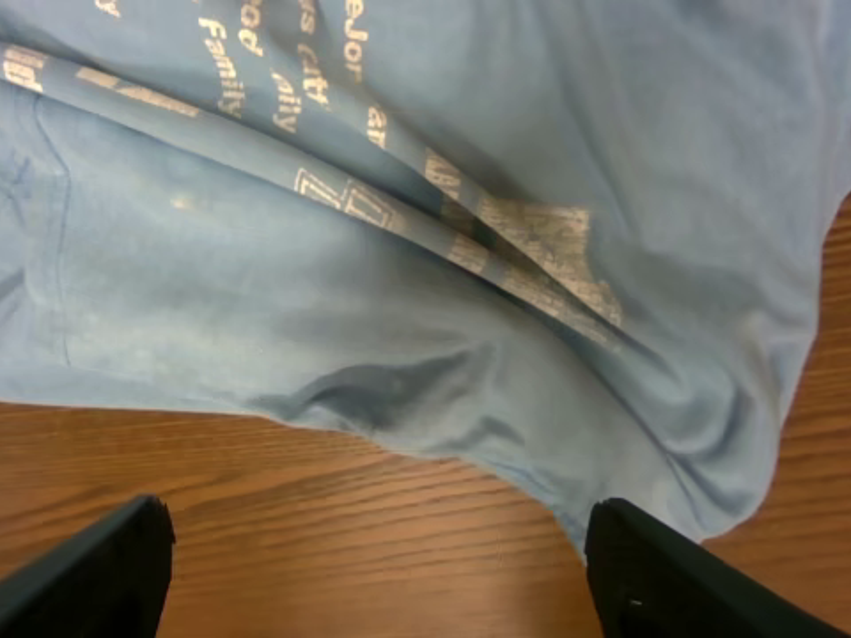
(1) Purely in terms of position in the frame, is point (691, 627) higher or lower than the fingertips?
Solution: lower
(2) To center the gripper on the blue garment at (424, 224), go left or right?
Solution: right
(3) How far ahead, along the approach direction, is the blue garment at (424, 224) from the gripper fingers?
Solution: about 0.141 m
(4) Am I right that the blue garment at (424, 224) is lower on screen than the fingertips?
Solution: no
